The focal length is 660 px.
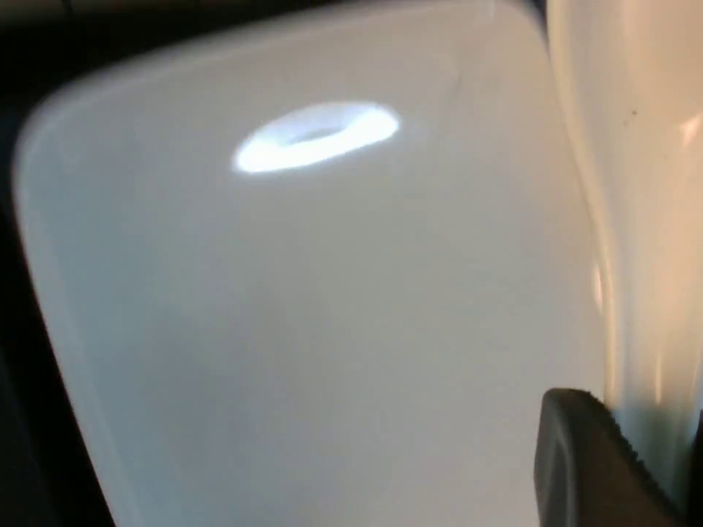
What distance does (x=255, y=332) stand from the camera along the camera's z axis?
9.43 inches

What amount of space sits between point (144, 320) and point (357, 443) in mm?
92

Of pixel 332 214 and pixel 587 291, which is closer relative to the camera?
pixel 332 214

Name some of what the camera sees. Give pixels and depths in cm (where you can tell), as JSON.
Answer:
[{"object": "white spoon", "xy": [668, 184]}, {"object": "big white plate", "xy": [302, 293], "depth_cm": 24.6}]

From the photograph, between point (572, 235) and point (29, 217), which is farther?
point (572, 235)

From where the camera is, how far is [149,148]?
0.223 meters

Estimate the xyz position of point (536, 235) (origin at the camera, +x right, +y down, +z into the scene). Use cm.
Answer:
(7.9, -1.2, 28.2)

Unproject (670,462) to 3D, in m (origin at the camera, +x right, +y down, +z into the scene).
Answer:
(0.045, 0.028, 0.092)

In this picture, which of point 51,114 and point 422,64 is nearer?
point 51,114

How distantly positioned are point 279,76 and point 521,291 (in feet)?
0.436

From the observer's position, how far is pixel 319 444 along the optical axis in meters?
0.249

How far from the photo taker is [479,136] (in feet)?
0.884

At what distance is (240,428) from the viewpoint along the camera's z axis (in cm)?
23.8

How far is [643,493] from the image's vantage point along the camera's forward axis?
0.076m

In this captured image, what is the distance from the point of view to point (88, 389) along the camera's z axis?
0.690ft

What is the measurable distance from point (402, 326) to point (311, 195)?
0.063m

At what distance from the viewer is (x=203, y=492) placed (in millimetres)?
232

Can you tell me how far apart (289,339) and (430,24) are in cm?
13.3
